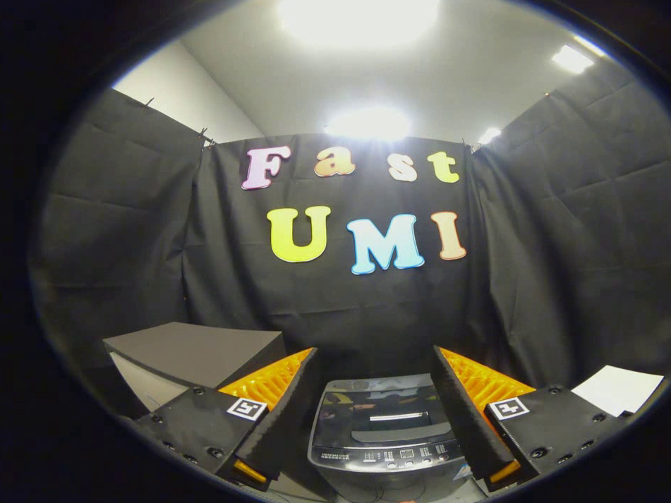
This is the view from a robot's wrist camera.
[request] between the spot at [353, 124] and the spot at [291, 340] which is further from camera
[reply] the spot at [353, 124]
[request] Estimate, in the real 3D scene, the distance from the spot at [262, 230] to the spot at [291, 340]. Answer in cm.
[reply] about 62.7 cm
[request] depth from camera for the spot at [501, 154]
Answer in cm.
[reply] about 97.7 cm
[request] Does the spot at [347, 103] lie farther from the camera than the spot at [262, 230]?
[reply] yep
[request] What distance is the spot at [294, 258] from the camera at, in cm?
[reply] about 110.3 cm
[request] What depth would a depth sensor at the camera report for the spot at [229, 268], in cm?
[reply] about 106.7 cm
